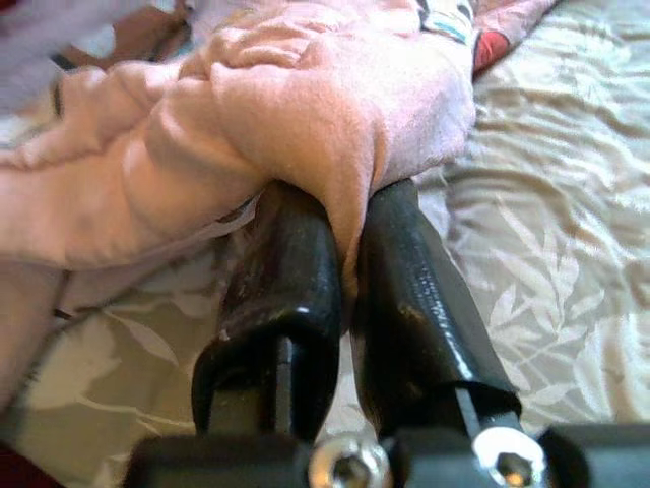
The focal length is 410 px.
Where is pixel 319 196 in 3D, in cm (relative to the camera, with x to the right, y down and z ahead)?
(0.0, -0.7, 6.3)

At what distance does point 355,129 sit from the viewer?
0.209 ft

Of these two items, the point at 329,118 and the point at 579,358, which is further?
the point at 579,358

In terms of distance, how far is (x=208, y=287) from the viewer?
11.80 inches

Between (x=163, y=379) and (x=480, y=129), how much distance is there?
1.137 feet

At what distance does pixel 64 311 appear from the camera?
0.269m

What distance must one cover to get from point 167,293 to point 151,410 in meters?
0.078

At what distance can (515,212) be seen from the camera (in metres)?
0.344

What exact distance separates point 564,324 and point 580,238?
81mm

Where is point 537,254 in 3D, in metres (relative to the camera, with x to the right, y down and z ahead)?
(0.172, 0.011, 0.323)

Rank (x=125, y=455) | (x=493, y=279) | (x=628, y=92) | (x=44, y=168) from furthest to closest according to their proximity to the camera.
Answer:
1. (x=628, y=92)
2. (x=493, y=279)
3. (x=125, y=455)
4. (x=44, y=168)

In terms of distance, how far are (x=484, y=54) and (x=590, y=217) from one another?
0.655 feet

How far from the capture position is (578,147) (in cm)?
38.2

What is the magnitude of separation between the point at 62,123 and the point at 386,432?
22.8 cm

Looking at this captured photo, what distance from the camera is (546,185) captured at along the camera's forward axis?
358 mm

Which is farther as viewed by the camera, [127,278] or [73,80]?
[127,278]

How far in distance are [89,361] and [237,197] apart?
0.243 metres

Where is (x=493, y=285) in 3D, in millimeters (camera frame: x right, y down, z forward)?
(130, 34, 310)

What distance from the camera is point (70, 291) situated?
0.879 ft

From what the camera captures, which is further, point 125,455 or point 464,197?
point 464,197

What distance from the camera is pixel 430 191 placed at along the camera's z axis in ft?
1.166

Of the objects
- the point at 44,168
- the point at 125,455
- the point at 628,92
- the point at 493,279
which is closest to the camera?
the point at 44,168

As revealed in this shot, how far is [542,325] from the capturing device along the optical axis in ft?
0.961
